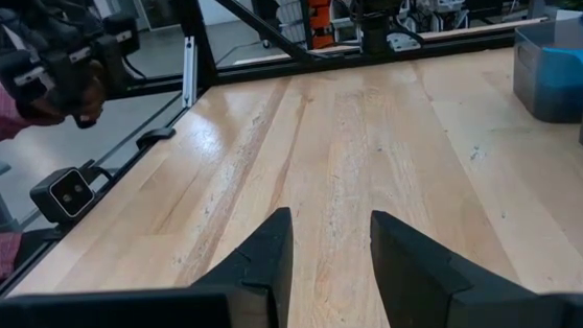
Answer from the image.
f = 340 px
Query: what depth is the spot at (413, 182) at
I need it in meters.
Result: about 0.336 meters
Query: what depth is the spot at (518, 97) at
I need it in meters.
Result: about 0.438 meters
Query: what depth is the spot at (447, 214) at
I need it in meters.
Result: about 0.290 meters
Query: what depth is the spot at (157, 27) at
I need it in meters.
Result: about 5.104 meters
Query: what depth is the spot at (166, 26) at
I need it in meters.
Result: about 5.118 meters
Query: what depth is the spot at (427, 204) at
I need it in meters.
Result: about 0.306 meters
